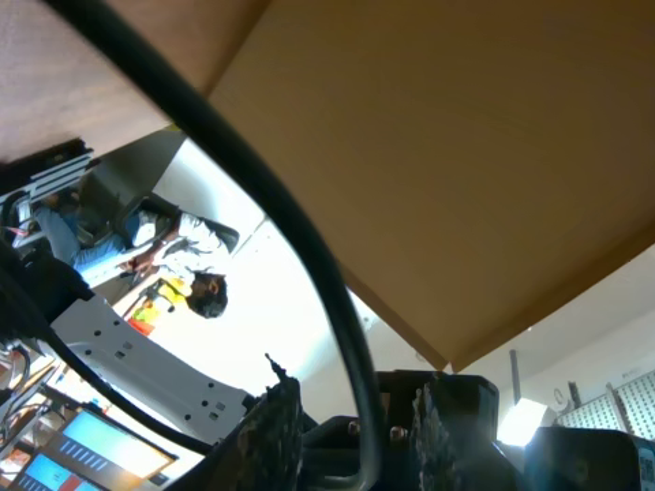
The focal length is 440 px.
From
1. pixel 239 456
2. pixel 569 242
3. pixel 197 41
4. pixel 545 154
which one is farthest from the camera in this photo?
pixel 569 242

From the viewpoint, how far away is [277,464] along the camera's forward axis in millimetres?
71

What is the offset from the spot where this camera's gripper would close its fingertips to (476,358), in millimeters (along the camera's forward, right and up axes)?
(910, 341, -229)

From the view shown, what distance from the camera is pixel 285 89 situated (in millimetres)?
850

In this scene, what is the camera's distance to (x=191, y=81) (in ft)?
2.514

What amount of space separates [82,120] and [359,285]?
2.053 ft

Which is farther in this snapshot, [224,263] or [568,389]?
[224,263]

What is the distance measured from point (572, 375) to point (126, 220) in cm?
296.6

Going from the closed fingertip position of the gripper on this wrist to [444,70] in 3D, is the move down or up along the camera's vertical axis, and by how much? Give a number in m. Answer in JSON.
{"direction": "up", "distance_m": 0.338}

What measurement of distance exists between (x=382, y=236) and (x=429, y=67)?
34.5cm

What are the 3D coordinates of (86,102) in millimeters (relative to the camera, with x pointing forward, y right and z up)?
(541, -279, 166)

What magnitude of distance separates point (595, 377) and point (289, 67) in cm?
264.5

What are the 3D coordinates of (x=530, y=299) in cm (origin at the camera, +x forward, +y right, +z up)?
(90.8, 43.3, -11.5)

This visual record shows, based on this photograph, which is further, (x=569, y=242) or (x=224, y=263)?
(x=224, y=263)

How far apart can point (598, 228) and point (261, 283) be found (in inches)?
102.50

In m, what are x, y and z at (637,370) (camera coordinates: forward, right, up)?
(2.227, 1.676, -0.675)

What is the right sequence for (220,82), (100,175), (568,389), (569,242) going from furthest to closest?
1. (100,175)
2. (568,389)
3. (220,82)
4. (569,242)

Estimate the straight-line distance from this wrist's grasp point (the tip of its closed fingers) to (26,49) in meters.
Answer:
0.446

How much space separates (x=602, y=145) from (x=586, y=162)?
0.039 metres

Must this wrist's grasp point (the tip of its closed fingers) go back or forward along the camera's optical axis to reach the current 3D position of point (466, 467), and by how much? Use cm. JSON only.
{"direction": "back", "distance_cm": 3.3}

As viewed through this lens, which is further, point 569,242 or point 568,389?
point 568,389

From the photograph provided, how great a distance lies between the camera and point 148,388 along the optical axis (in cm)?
44.6

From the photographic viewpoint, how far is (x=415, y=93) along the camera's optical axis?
0.783 meters

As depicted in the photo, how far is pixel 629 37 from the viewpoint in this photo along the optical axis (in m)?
0.651

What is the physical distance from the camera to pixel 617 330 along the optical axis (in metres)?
2.683

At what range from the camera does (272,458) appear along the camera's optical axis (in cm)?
6.8

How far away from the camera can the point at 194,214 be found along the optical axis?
9.967ft
